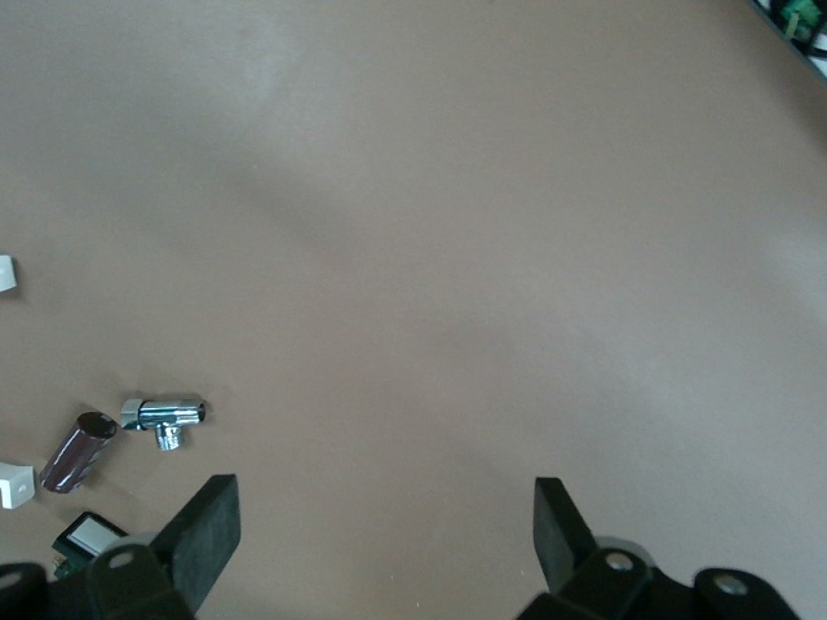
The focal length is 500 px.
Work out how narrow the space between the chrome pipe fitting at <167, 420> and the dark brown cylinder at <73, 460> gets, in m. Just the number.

0.015

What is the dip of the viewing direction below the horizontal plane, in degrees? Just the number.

79

